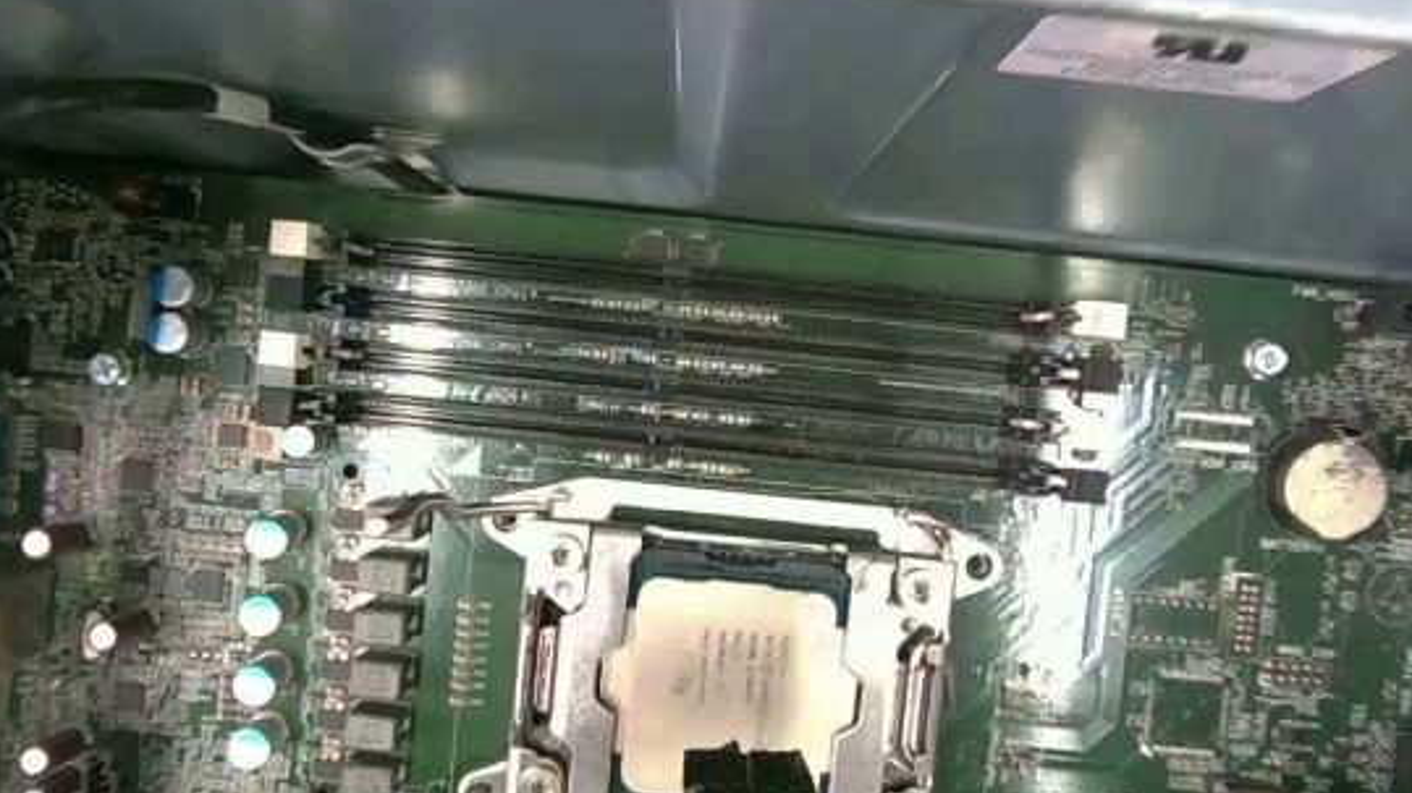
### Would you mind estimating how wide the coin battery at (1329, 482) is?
I'd put it at 2.4 cm.

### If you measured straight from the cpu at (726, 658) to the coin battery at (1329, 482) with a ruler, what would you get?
12.3 cm or so.

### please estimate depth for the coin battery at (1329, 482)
Depth: 20.1 cm.

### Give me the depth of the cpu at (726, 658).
It's about 20.1 cm away.

